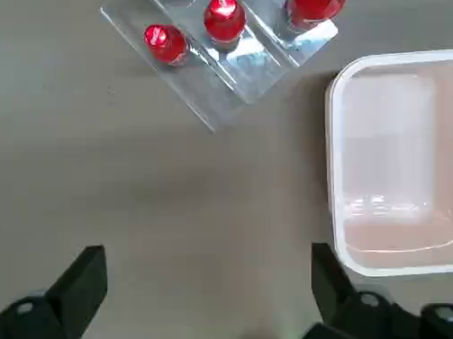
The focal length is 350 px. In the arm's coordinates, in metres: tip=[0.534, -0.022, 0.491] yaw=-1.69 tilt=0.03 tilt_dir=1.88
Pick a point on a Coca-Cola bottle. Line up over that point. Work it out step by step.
Coca-Cola bottle: at (225, 20)
Spot straight below the gripper: (233, 120)
Gap right in the picture: about -0.002 m
Gap up in the picture: about 0.135 m
Picture right, in the arm's axes = (cos(yaw), sin(yaw)) = (cos(-1.69), sin(-1.69)) = (-0.119, -0.993)
Picture up, in the arm's axes = (-sin(yaw), cos(yaw)) = (0.993, -0.119)
Move = gap right * picture right + gap up * picture up = -0.002 * (-0.119, -0.993) + 0.135 * (0.993, -0.119) = (0.134, -0.014) m
Target = tip + move = (0.534, -0.022) + (0.134, -0.014) = (0.668, -0.036) m
Length of the move = sqrt(0.134^2 + (-0.014)^2) = 0.135 m
Lined up before the move (within 0.02 m)? 0.135 >= 0.02, so no
